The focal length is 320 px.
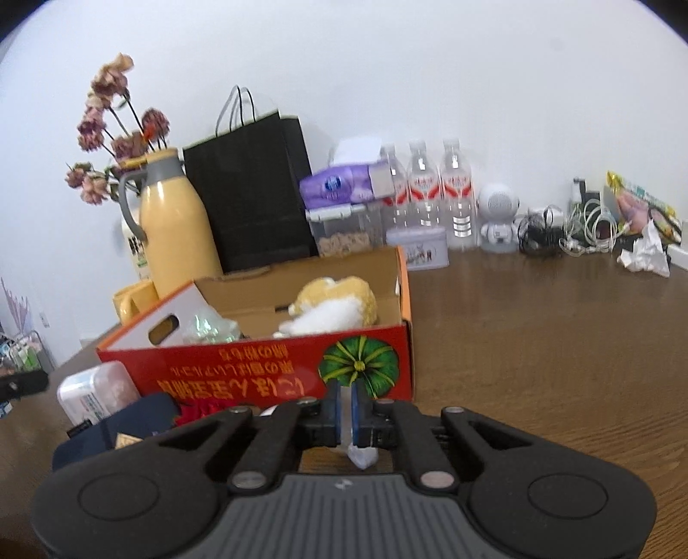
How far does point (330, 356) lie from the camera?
22.8 cm

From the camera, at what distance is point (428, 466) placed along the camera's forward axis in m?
0.06

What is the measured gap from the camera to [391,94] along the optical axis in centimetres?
53.9

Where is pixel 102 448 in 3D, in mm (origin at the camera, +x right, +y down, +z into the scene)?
(-189, 108, 179)

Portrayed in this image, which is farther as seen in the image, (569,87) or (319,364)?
(569,87)

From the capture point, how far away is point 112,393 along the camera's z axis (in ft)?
0.76

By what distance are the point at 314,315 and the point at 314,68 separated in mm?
568

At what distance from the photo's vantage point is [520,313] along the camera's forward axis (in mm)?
334

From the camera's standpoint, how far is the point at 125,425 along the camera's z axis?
0.664ft

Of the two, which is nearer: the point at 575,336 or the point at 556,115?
the point at 575,336

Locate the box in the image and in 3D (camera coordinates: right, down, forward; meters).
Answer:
(267,374), at (-0.061, 0.050, 0.243)

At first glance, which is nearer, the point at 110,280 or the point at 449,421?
the point at 449,421

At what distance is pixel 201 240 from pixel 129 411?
1.259 feet

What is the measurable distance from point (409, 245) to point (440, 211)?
4.65 inches

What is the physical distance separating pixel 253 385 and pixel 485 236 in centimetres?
53.2

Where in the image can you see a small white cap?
(361, 457)

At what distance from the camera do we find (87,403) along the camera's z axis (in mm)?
225

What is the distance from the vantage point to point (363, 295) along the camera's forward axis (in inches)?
13.23

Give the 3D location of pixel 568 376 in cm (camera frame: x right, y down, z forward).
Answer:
(19.0, 5.6, 22.0)
